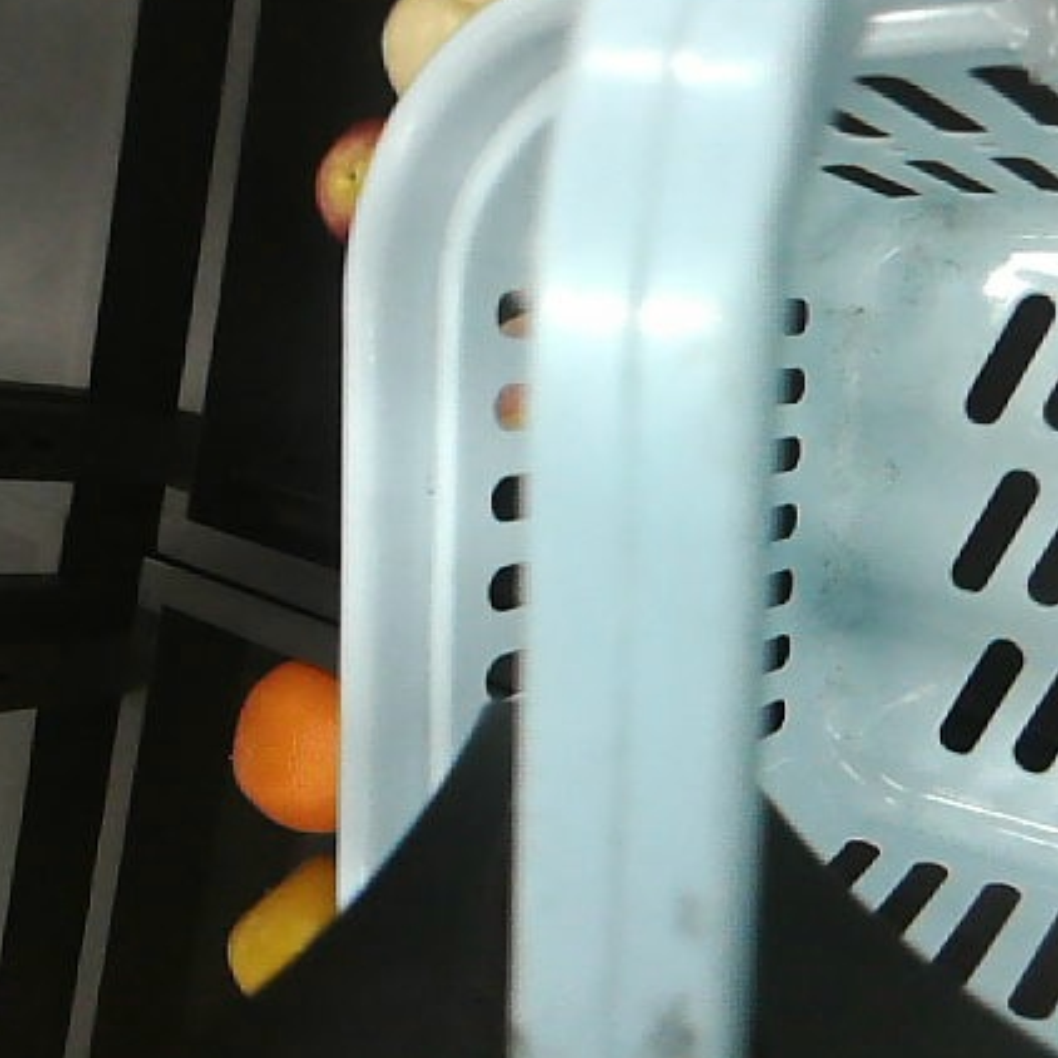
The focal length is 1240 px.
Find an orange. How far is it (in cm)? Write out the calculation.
Location: (284, 748)
Edge pixels: (285, 663), (285, 826)
Apparent size = 826 - 663 = 163 px
True size: about 8.5 cm
Depth = focal length * true size / apparent size = 1240 * 8.5 / 163 = 64.7 cm
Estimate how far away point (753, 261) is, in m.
0.070
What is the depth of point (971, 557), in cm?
29.7
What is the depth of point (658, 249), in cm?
7.1
